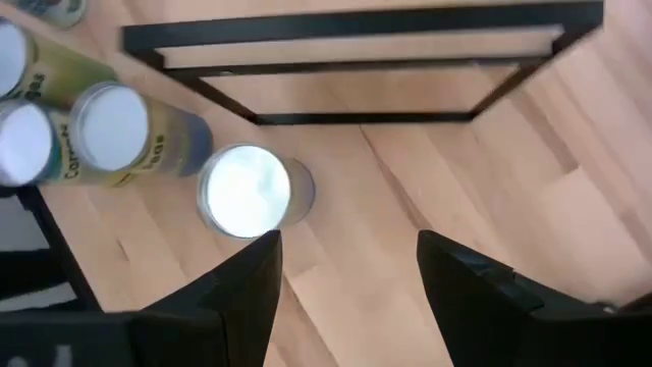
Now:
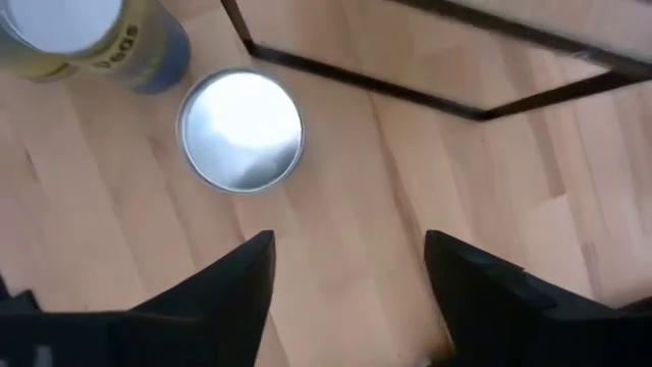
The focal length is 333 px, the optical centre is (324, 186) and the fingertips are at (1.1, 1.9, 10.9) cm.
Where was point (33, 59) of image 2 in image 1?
[109, 176]
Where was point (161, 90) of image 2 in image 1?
[196, 170]
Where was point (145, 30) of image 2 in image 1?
[169, 134]
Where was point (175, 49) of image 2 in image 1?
[198, 137]
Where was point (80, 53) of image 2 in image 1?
[132, 164]
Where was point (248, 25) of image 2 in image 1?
[244, 105]
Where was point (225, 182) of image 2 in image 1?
[242, 232]
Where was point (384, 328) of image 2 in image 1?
[424, 330]
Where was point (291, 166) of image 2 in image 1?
[288, 208]
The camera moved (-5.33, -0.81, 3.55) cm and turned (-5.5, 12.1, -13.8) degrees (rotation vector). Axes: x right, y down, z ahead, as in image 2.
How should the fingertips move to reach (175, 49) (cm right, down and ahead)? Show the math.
Same point in image 1: (198, 137)
Lens distortion: small
Corrected for the turn = (198, 137) rotated by (5.5, -12.1, 13.8) degrees = (128, 55)
Parallax in x = 128 - 175 = -47 px
Pixels from centre = 128 - 324 = -196 px
Depth = (focal length * move right - pixels from centre * move ahead) / parallax = (333 * (-5.33) - (-196) * 3.55) / (-47) = (-1774.89 - (-695.8)) / (-47) = -1079.09 / (-47) = 23.0 cm
Right of the camera = (x - centre x) * depth / focal length = (175 - 324) * 23.0 / 333 = -10.3 cm
Down from the camera = (y - centre y) * depth / focal length = (49 - 186) * 23.0 / 333 = -9.5 cm
From the fingertips = (right, down, depth) - fingertips = (-10.3, -9.5, 23.0) - (1.1, 1.9, 10.9) = (-11.4, -11.4, 12.1) cm
Between the fingers? no
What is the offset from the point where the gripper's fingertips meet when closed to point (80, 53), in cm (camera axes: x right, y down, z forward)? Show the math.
Same point in image 1: (132, 164)
Lens distortion: small
Corrected for the turn = (132, 164) rotated by (5.5, -12.1, 13.8) degrees = (37, 62)
Parallax in x = 37 - 80 = -43 px
Pixels from centre = 37 - 324 = -287 px
Depth = (focal length * move right - pixels from centre * move ahead) / parallax = (333 * (-5.33) - (-287) * 3.55) / (-43) = (-1774.89 - (-1018.85)) / (-43) = -756.04 / (-43) = 17.6 cm
Right of the camera ~ -13.0 cm
Down from the camera ~ -7.1 cm
From the fingertips = (right, down, depth) - fingertips = (-13.0, -7.1, 17.6) - (1.1, 1.9, 10.9) = (-14.1, -9.0, 6.7) cm
Between the fingers? no
